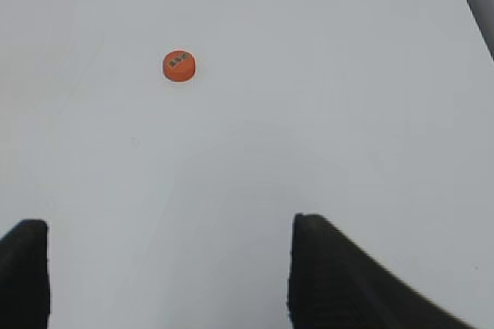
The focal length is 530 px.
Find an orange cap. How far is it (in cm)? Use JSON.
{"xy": [180, 63], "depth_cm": 46.0}
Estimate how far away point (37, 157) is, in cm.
41.6
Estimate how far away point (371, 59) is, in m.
0.48
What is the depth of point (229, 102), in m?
0.45
